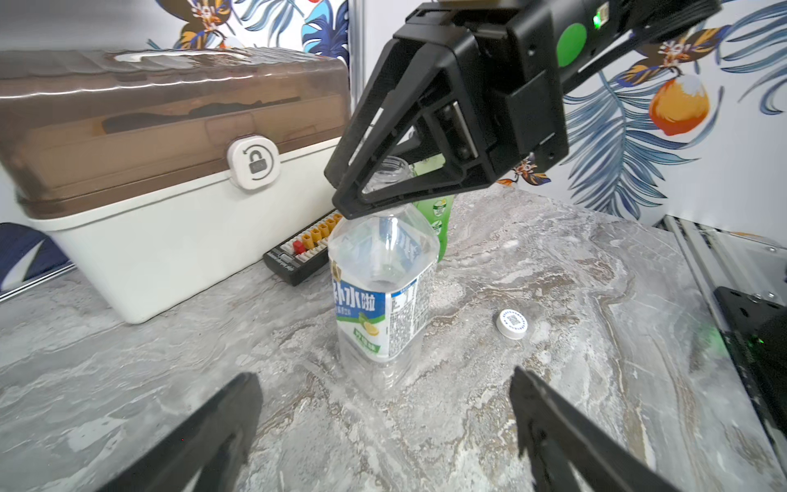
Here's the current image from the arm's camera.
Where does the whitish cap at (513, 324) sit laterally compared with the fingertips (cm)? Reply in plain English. The left-right offset of the whitish cap at (513, 324) with respect to the end effector is 14.0 cm to the right.
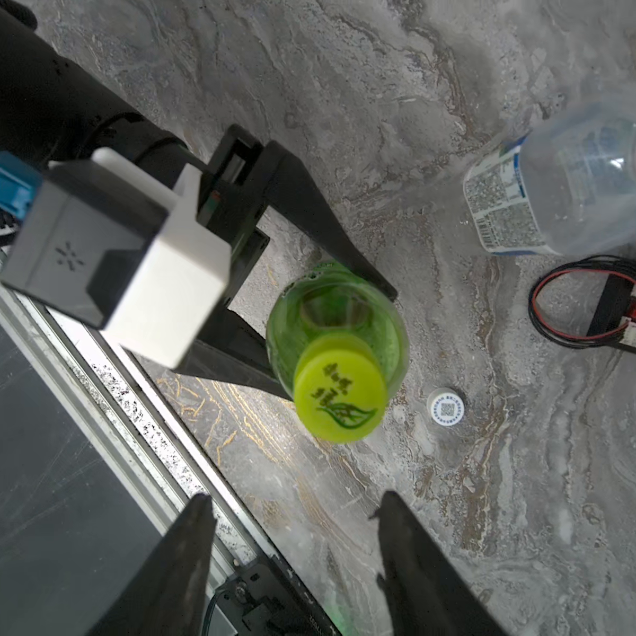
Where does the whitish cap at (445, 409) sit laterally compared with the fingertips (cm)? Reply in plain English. The left-right offset of the whitish cap at (445, 409) with respect to the end effector is 13.2 cm to the right.
